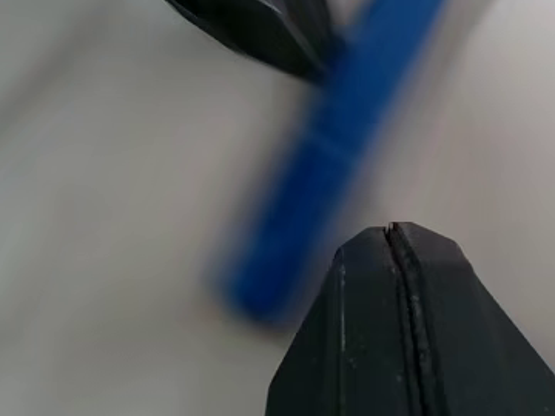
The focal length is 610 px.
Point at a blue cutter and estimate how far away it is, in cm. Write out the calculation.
Position in the image: (386, 26)
Edge pixels: (327, 80), (386, 109)
Apparent size = √((386 - 327)² + (109 - 80)²) = 66 px
Physical size ≈ 1.4 cm
Depth = focal length · physical size / apparent size = 610 · 1.4 / 66 = 12.9 cm
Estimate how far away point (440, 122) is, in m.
0.132
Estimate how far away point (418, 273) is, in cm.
7.5
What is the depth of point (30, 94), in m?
0.138
